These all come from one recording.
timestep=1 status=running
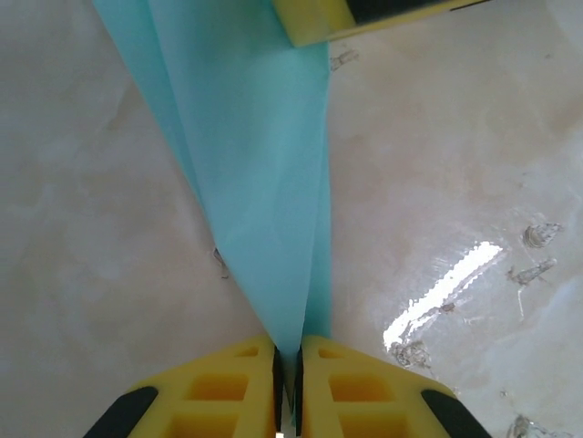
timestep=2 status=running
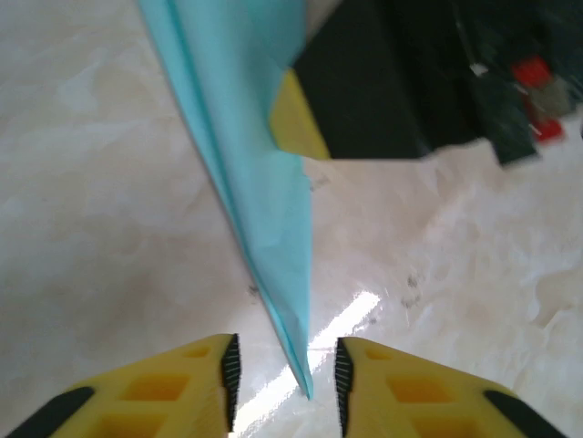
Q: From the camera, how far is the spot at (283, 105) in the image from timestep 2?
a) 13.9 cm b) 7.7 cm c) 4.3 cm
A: a
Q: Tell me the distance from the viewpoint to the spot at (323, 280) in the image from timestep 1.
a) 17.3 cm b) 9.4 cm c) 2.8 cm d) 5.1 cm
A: b
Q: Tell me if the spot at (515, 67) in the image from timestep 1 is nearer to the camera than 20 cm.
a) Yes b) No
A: a
